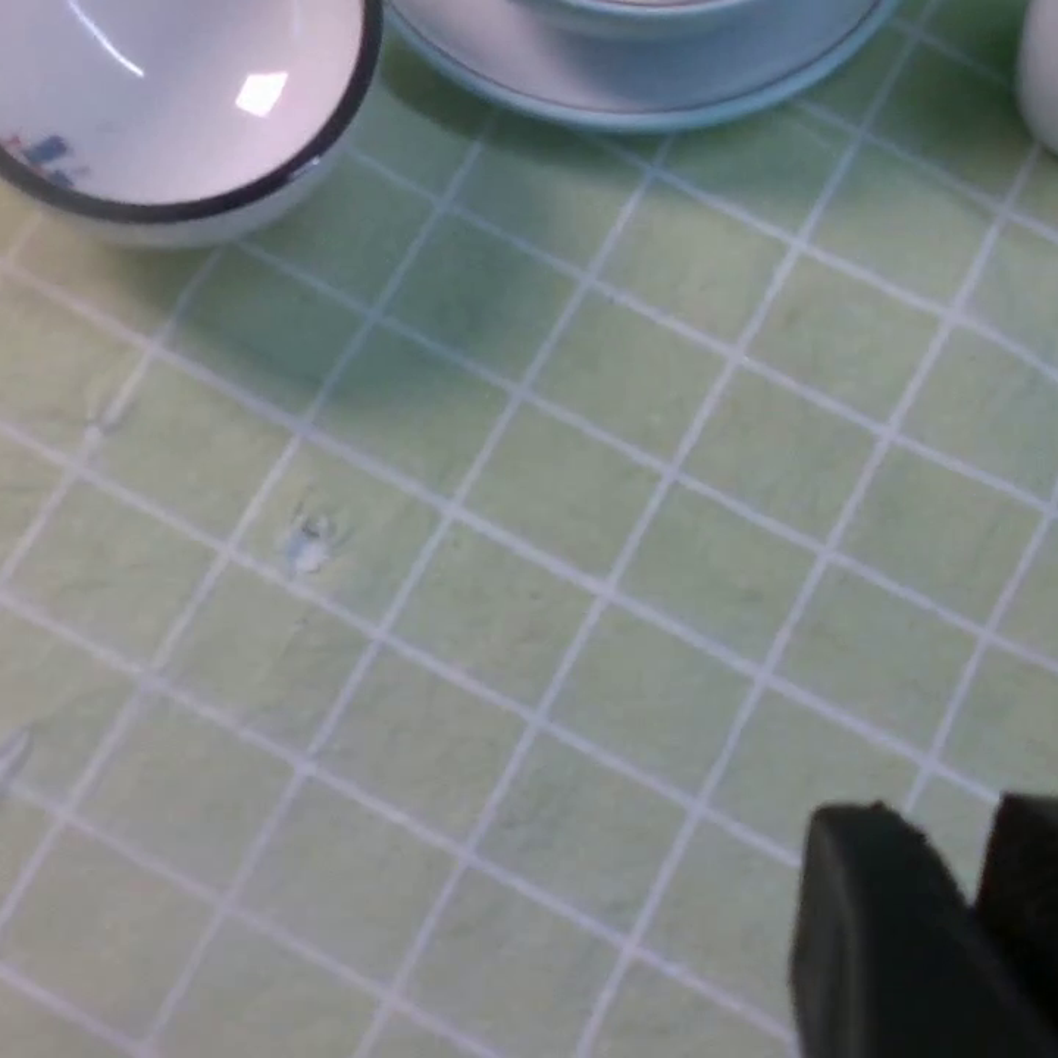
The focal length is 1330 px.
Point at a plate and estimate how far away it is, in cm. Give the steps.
Location: (594, 83)
Edge pixels: (434, 66), (839, 66)
Size in pixels = 839 − 434 = 405 px
Actual size ≈ 11.5 cm
Distance = focal length × actual size / size in pixels = 1330 × 11.5 / 405 = 37.8 cm
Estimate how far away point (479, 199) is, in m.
0.387
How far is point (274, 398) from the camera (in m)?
0.371
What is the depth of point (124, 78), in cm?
36.6
